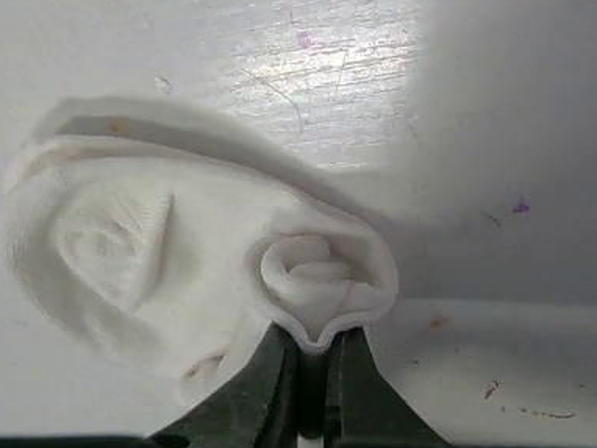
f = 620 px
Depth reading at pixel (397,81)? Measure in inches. 4.6 inches
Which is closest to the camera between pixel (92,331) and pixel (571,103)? pixel (571,103)
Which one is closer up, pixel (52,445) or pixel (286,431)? pixel (52,445)
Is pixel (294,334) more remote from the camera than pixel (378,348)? no
